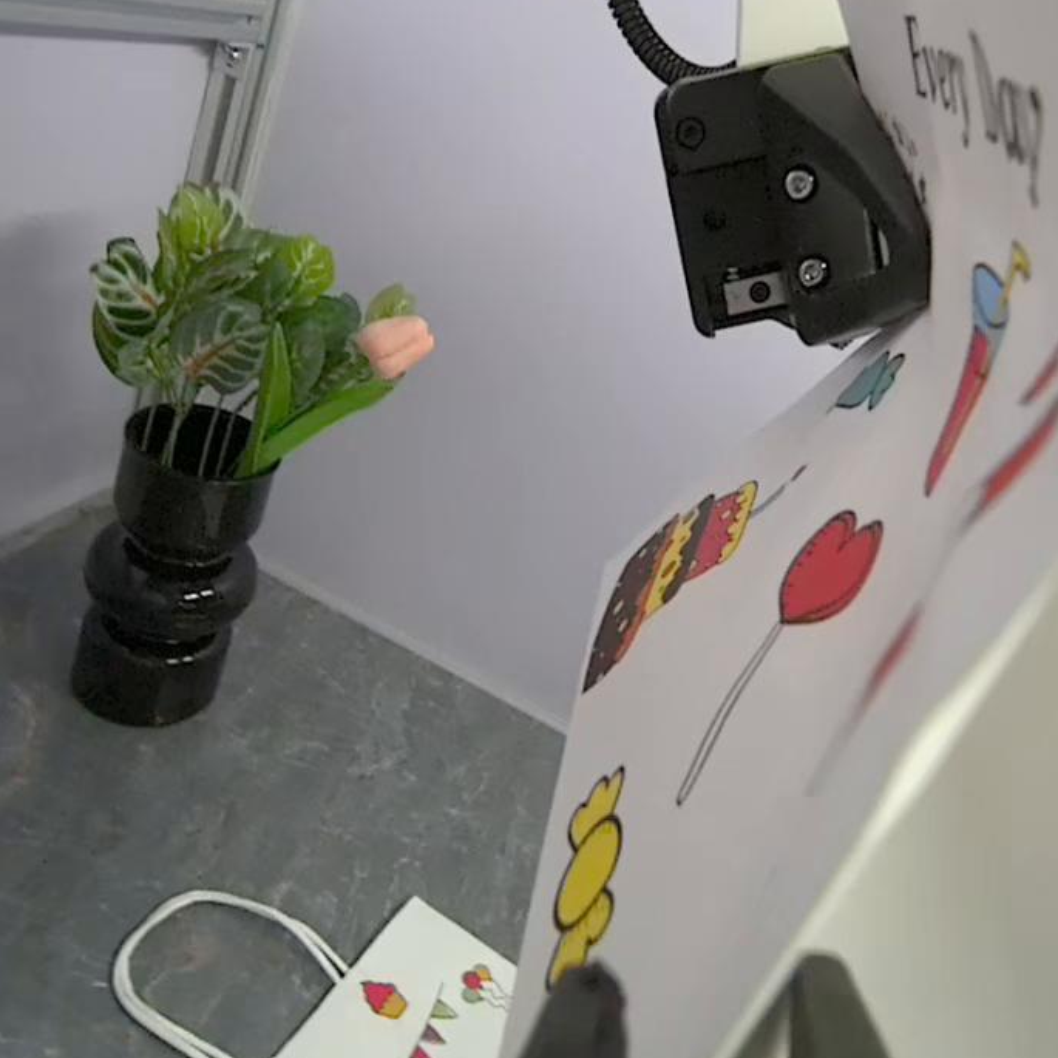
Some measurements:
**Question:** Would turning the camera left swing it toward or away from the black vase?
(A) away from
(B) toward
**Answer:** (B)

**Question:** A curtain is lowered over the photo from its top edge. Which of the black vase or the potted plant gets covered first?
(A) the potted plant
(B) the black vase
**Answer:** (A)

**Question:** Suppose a toy car drives from the potted plant straight to the photo's left side. Does it have to cross the middle of the photo?
(A) no
(B) yes
**Answer:** (A)

